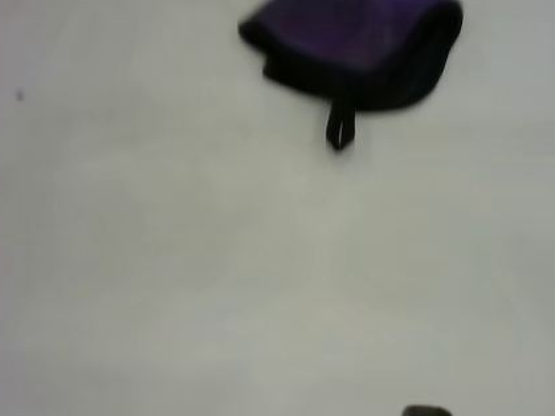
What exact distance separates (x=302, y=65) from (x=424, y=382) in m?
0.223

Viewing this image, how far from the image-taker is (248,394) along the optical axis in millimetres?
457

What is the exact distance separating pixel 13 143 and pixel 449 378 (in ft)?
1.020

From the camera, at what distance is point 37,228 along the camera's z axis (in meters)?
0.506

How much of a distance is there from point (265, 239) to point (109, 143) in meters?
0.122

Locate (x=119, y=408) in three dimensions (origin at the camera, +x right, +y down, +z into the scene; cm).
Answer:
(-8.9, 11.3, 45.6)

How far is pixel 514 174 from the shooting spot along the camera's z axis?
1.678 feet

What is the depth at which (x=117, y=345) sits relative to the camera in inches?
18.58

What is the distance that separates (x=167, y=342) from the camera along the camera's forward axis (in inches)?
18.57

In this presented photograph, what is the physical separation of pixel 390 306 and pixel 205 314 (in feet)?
0.360

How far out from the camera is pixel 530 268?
48.4 cm

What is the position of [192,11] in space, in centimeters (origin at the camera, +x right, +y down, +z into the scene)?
(-5.9, -13.7, 57.2)

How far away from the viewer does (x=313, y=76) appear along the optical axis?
540 mm

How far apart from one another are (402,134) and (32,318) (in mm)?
256

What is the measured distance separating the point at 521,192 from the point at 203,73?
224 millimetres

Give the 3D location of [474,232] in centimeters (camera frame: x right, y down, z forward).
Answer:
(12.2, 1.5, 49.5)

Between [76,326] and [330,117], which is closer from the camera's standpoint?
[76,326]

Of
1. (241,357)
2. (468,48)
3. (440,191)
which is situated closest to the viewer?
(241,357)

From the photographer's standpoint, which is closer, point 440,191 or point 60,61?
point 440,191

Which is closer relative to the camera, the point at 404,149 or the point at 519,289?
the point at 519,289

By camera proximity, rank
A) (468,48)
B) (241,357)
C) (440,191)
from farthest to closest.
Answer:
(468,48)
(440,191)
(241,357)

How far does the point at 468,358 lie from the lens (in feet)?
1.513

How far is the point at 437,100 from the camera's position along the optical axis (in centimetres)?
53.7
